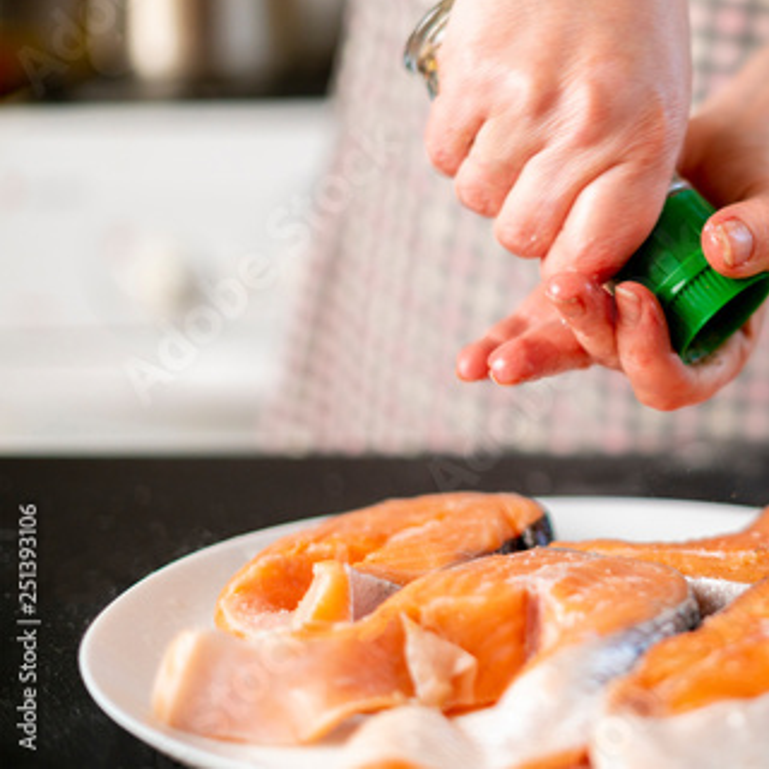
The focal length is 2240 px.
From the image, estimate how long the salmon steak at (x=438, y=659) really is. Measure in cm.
I'd say 14.4 centimetres.

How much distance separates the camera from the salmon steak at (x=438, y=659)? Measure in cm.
Looks like 59.0 centimetres.

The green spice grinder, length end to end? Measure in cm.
13.3 centimetres, roughly.

